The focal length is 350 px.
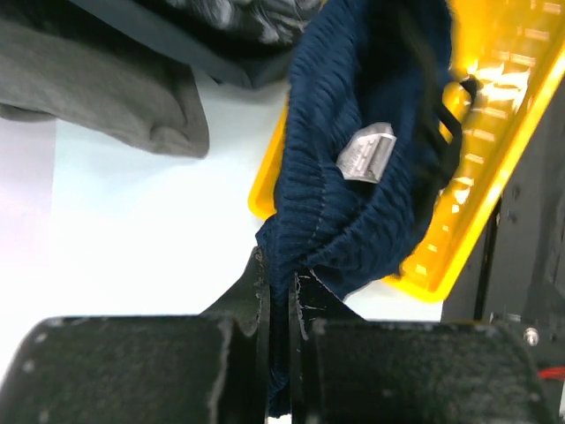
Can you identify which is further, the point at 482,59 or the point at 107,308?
the point at 107,308

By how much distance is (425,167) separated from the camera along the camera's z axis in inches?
6.02

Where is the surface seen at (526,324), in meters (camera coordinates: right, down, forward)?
(0.260, 0.119, 0.369)

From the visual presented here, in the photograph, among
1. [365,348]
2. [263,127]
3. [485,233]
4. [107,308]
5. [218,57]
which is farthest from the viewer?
[107,308]

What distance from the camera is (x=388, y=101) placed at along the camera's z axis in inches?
6.06

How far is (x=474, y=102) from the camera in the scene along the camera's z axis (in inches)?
14.92

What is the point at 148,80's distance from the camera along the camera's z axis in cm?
44.3

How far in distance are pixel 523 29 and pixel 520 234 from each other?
8.53 inches

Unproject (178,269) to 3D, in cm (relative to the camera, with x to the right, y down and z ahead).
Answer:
(-16.9, 8.7, 54.5)

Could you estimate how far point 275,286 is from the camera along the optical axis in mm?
100

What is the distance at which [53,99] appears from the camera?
1.062ft

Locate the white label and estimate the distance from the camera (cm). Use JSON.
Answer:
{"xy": [365, 152], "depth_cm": 14.0}

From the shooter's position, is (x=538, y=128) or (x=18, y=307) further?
(x=18, y=307)

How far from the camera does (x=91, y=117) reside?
363 mm

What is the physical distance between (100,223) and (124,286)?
122 millimetres

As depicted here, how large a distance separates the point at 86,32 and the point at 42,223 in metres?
0.427

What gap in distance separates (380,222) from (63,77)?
0.344m

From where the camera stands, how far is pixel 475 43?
37.8 centimetres
